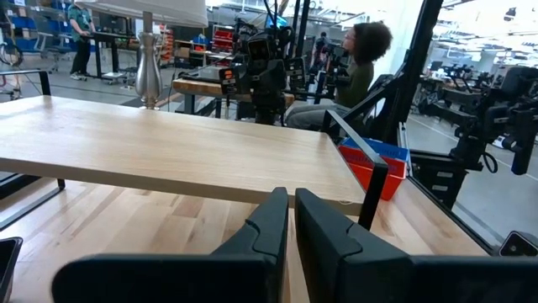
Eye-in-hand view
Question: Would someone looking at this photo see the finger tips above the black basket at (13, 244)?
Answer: Yes.

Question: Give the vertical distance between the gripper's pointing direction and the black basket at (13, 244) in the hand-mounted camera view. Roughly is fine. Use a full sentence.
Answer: For the arm to point straight at the black basket at (13, 244), its up/down shift in the gripper's own frame is 12 centimeters down.

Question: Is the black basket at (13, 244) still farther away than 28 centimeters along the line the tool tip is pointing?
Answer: no

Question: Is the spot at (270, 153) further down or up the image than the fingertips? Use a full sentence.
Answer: In the image, the spot at (270, 153) appears further up.

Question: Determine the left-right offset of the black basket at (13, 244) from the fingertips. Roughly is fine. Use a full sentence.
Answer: The horizontal offset in the image from the tool tip to the black basket at (13, 244) is 26 centimeters to the left.

